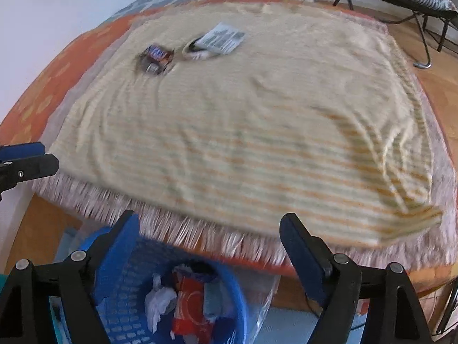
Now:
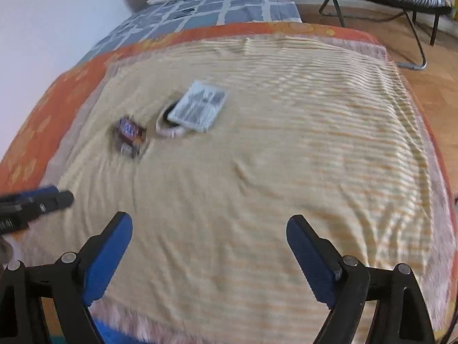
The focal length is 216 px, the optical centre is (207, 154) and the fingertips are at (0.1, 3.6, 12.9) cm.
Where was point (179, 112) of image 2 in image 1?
[205, 40]
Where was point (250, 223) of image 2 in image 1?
[267, 114]
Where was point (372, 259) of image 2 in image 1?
[380, 157]
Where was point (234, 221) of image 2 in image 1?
[252, 113]
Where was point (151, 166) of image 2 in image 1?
[176, 78]
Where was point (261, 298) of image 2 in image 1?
[279, 180]
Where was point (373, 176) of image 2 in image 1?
[372, 99]
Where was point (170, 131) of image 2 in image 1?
[195, 54]
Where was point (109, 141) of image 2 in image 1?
[135, 66]
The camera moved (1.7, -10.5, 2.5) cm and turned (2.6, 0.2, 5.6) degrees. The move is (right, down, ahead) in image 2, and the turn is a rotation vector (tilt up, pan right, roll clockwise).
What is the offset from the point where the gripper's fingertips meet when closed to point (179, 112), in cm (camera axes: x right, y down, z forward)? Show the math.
In image 1: (205, 40)
Lens distortion: too large to triangulate
Depth ~ 28.6 cm
Right of the camera = (x - centre x) * depth / focal length = (179 - 207) * 28.6 / 216 = -3.7 cm
Down from the camera = (y - centre y) * depth / focal length = (112 - 154) * 28.6 / 216 = -5.6 cm
From the fingertips = (right, down, depth) - fingertips = (-3.7, -5.6, 28.6) - (0.1, 3.6, 12.9) = (-3.8, -9.2, 15.7) cm
Between the fingers? no
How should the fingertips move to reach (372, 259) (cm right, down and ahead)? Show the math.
In image 1: (380, 157)
Lens distortion: too large to triangulate
Depth ~ 13.8 cm
Right of the camera ~ 15.3 cm
Down from the camera ~ 9.7 cm
From the fingertips = (right, down, depth) - fingertips = (15.3, 9.7, 13.8) - (0.1, 3.6, 12.9) = (15.2, 6.1, 0.9) cm
Between the fingers? no
